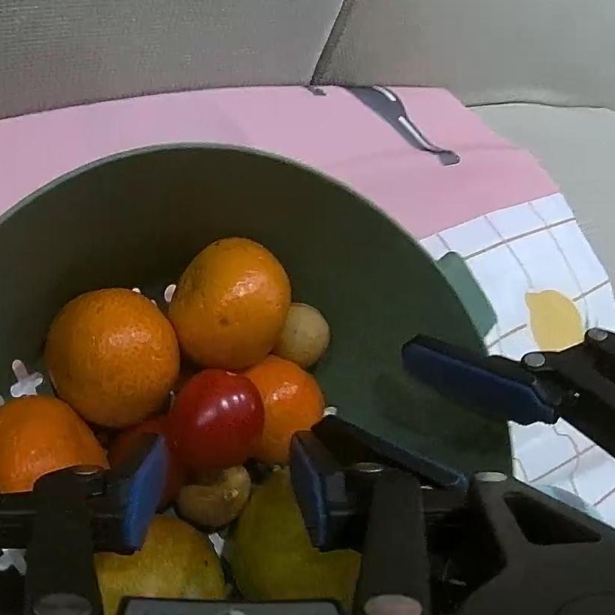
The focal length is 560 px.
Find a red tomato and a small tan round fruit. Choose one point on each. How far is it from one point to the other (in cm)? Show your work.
Red tomato: at (216, 415), depth ≈ 15.6 cm
Small tan round fruit: at (212, 504), depth ≈ 16.6 cm
Gap in the image plane ≈ 3.0 cm
Depth gap = 16.6 - 15.6 = 1.0 cm
Straight-line distance = √(gap in the image plane² + depth gap²) = √(3.0² + 1.0²) = 3.2 cm
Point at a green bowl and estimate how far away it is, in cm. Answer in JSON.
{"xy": [128, 218], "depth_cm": 16.2}
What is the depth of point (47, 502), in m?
0.086
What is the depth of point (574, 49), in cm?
44.8
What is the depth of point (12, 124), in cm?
22.7
